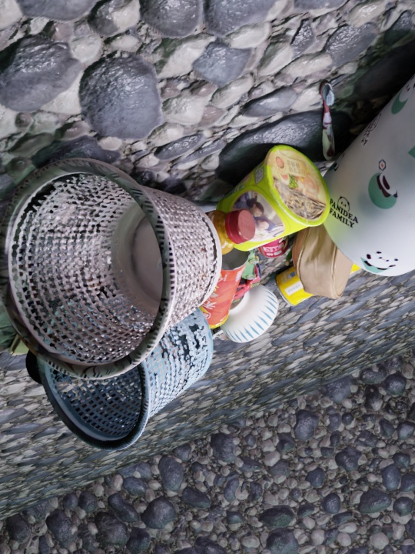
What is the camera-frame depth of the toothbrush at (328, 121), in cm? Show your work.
Edges: (326, 81), (329, 160)
Physical size parallel to the image plane ≈ 9.8 cm
Size in the image = √((329 - 326)² + (160 - 81)²) = 79 px
Focal length ≈ 710 px
Depth = focal length · physical size / size in the image = 710 · 9.8 / 79 = 88.1 cm
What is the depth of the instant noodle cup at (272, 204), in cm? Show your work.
Edges: (217, 210), (314, 163)
Physical size parallel to the image plane ≈ 14.0 cm
Size in the image = √((314 - 217)² + (210 - 163)²) = 108 px
Depth = focal length · physical size / size in the image = 710 · 14.0 / 108 = 92.0 cm
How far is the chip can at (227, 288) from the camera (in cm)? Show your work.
Edges: (243, 251), (211, 328)
Physical size parallel to the image plane ≈ 13.4 cm
Size in the image = √((243 - 211)² + (328 - 251)²) = 83 px
Depth = focal length · physical size / size in the image = 710 · 13.4 / 83 = 114.6 cm
